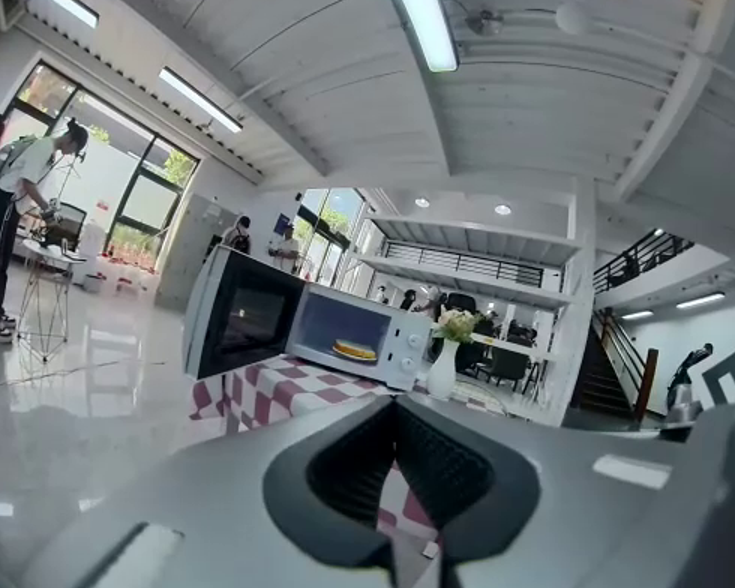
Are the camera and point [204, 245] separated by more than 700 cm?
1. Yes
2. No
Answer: 2. No
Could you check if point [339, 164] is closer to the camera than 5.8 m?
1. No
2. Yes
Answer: 2. Yes
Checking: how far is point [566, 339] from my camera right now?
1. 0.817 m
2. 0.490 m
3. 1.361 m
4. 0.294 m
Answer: 3. 1.361 m
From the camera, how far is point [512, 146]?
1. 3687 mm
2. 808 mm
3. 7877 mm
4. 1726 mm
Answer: 4. 1726 mm
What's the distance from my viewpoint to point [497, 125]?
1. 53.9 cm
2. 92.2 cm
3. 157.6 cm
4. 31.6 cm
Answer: 3. 157.6 cm
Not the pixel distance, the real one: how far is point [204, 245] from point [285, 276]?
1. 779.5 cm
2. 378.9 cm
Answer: 2. 378.9 cm
